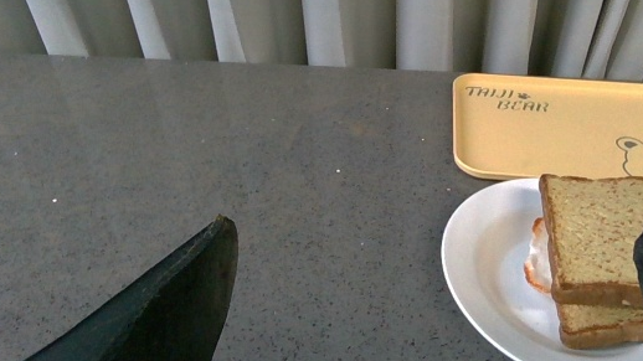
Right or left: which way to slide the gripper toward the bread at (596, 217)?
Horizontally, the bread at (596, 217) is offset from the gripper to the right.
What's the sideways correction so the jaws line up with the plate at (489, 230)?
For the fingers to line up with the plate at (489, 230), the hand should shift 78mm to the right.
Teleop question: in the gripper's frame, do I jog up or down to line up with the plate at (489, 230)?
In the gripper's frame, the vertical direction toward the plate at (489, 230) is down.
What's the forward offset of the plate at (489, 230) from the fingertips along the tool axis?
Ignoring sideways offset, the plate at (489, 230) is ahead of the fingertips along the gripper's pointing direction by 243mm.
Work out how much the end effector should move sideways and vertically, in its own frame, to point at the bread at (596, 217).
To center the bread at (596, 217) on the tool axis, the gripper moves 147mm to the right and 170mm down.
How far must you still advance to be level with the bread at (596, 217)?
To be level with the bread at (596, 217), the gripper must still advance 208mm.
